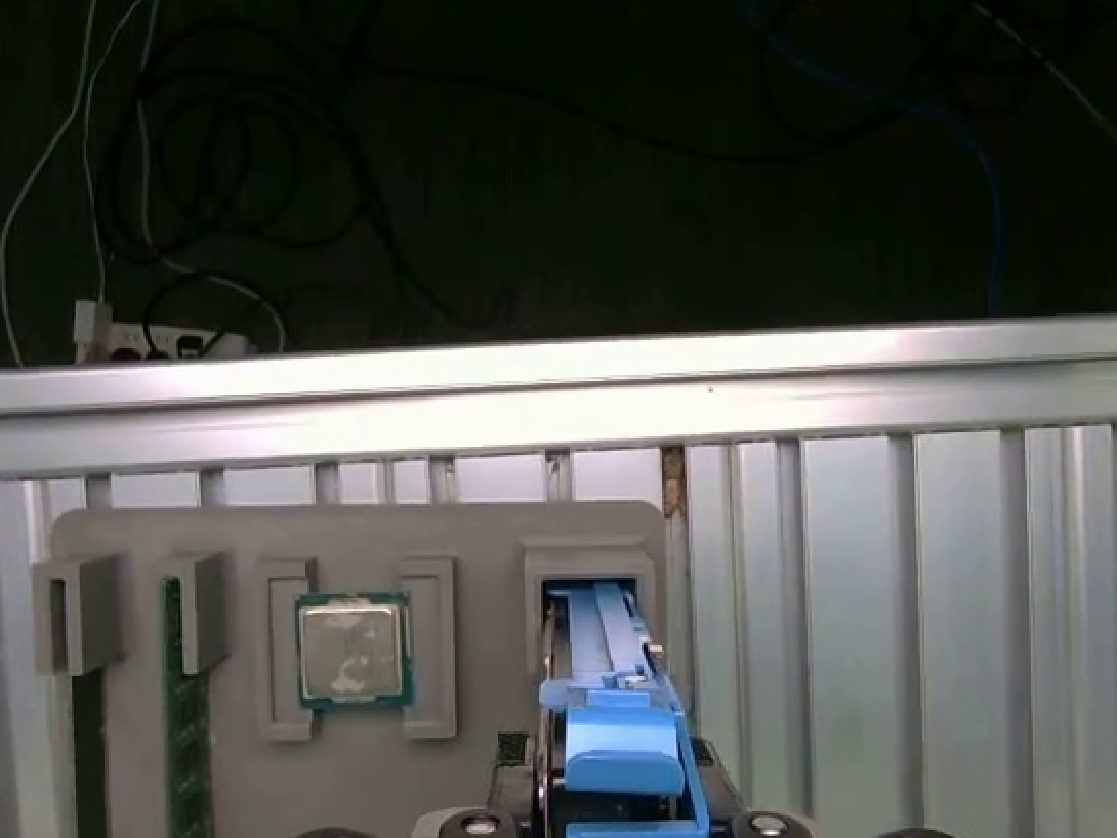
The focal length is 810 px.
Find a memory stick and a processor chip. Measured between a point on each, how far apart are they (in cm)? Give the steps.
Memory stick: at (181, 742), depth ≈ 25.7 cm
Processor chip: at (353, 650), depth ≈ 26.2 cm
Gap across the image ≈ 6.1 cm
Depth gap = 26.2 − 25.7 = 0.5 cm
Distance = √(gap across the image² + depth gap²) = √(6.1² + 0.5²) = 6.1 cm
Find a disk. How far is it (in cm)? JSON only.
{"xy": [599, 642], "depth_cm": 17.9}
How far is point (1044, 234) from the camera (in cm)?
112.3
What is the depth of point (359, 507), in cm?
27.5
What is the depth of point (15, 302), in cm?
111.0
